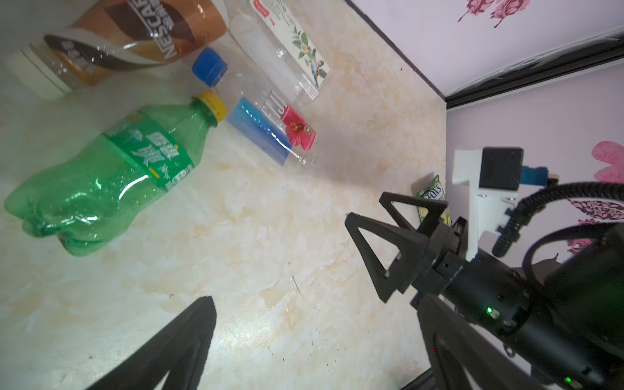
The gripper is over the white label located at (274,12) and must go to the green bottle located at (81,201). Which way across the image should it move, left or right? left
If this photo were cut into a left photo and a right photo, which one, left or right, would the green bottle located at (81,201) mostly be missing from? right
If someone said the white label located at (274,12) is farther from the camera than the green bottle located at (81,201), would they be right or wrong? right
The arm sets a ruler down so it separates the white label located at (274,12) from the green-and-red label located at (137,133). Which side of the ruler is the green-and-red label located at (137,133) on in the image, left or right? left
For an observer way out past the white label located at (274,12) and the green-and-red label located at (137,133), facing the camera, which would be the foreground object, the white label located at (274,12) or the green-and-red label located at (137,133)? the white label
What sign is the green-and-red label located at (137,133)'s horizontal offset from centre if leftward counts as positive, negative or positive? positive
